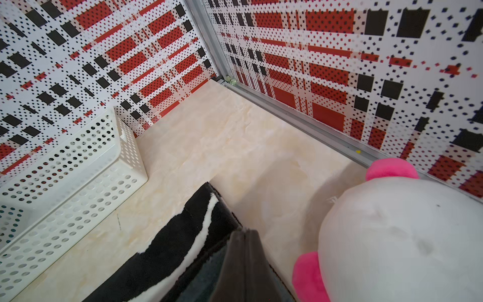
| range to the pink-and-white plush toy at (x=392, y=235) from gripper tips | 10 cm |
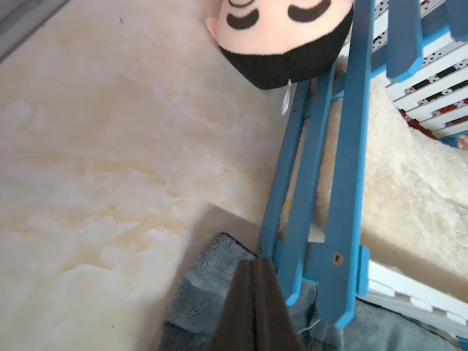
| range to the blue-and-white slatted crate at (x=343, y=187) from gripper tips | 8 cm |
